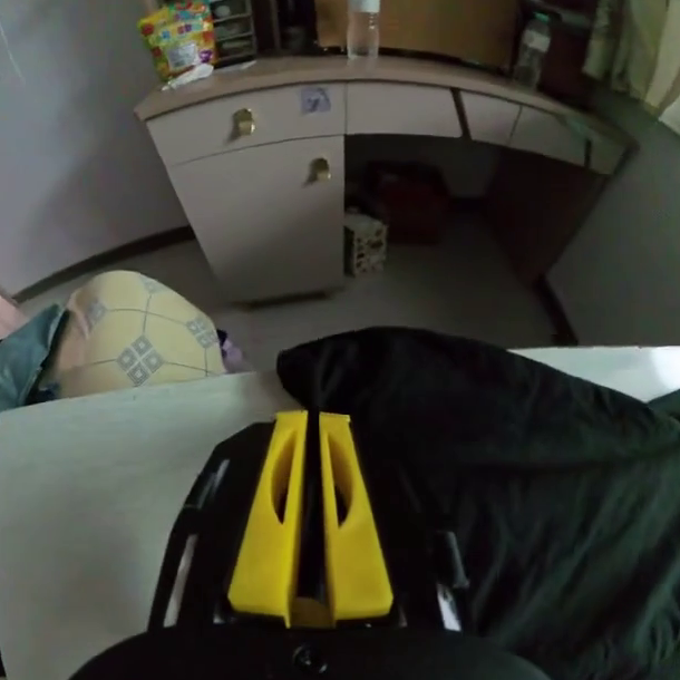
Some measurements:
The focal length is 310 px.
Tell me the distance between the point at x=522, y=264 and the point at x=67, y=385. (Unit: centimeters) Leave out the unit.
175.5
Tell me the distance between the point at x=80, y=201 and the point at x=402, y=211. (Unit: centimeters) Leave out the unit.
155.6
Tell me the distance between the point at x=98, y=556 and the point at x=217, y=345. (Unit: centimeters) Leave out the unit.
56.1
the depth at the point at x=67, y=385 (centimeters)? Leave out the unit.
44.4
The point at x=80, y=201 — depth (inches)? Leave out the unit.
46.4
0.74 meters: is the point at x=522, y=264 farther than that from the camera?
Yes
